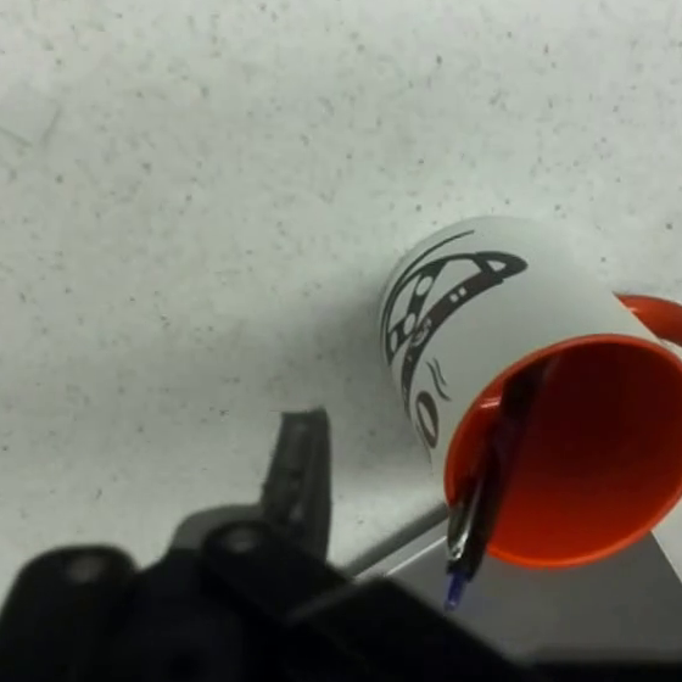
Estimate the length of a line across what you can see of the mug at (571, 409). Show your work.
Actual size ≈ 12.4 cm
Edges: (403, 259), (675, 502)
Size in the image = √((675 - 403)² + (502 - 259)²) = 365 px
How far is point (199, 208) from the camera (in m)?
0.306
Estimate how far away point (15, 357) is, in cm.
31.6
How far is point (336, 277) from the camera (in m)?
0.328
